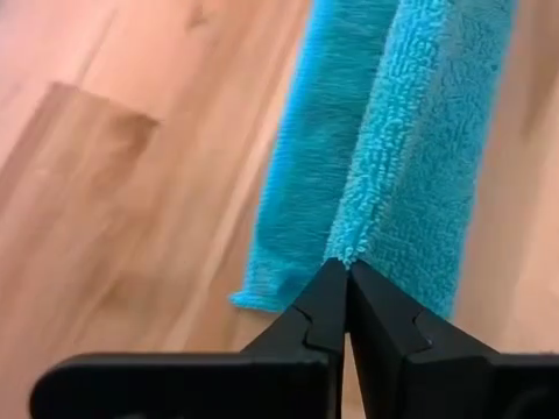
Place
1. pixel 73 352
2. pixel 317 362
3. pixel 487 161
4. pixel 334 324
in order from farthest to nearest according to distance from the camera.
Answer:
pixel 487 161, pixel 73 352, pixel 334 324, pixel 317 362

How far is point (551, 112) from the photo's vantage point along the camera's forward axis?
17.0 centimetres

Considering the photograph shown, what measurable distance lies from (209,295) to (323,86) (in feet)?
0.314

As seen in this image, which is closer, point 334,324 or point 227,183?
point 334,324

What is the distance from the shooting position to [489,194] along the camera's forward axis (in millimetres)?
160

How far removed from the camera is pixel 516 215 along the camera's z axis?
158mm

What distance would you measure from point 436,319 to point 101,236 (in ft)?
0.413

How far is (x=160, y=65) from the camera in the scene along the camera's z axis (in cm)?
16.4

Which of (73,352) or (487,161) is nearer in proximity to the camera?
(73,352)

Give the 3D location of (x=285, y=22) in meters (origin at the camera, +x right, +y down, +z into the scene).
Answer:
(0.003, -0.085, 0.171)

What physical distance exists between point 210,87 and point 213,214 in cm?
5.5

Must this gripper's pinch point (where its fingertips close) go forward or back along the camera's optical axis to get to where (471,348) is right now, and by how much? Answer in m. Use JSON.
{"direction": "back", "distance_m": 0.051}

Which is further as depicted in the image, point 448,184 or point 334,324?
point 448,184

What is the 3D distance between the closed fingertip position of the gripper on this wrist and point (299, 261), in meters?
0.038

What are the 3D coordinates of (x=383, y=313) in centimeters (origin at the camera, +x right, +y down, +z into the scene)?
(2.0, 2.0, 7.0)

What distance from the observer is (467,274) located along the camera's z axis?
0.500 ft

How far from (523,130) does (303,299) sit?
15.3 cm

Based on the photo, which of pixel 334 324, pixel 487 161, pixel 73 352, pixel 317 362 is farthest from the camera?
pixel 487 161

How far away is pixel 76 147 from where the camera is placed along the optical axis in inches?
6.10

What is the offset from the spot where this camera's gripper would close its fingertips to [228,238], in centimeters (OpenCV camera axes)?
(-4.1, -0.9, 4.3)

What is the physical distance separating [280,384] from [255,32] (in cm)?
16.5

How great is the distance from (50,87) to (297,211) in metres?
0.110

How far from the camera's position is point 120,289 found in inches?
5.71

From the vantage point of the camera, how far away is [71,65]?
162mm

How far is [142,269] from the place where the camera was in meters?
0.147

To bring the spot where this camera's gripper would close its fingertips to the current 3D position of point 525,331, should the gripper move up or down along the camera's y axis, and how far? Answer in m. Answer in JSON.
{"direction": "down", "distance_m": 0.032}

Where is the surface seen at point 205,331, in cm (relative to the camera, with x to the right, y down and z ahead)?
(-2.7, 4.5, 14.3)
